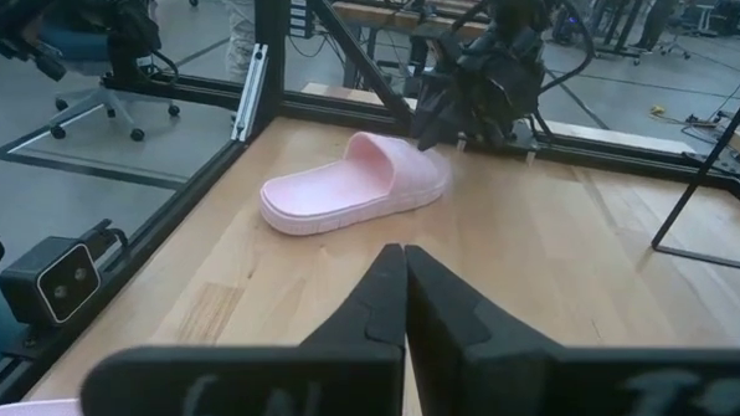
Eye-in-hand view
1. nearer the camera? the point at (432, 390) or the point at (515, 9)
Between the point at (432, 390) and the point at (515, 9), the one more in the foreground is the point at (432, 390).
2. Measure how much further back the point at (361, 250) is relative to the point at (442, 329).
The difference in camera distance, the point at (361, 250) minus the point at (442, 329), is 32.7 cm.
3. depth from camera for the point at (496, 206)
The distance between the lens and the point at (496, 206) is 49.6 cm.
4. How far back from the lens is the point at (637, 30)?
The z-distance from the camera to the point at (637, 30) is 436.9 cm.
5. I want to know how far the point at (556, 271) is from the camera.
Seen from the camera, the point at (556, 271) lies at a depth of 40.6 cm.
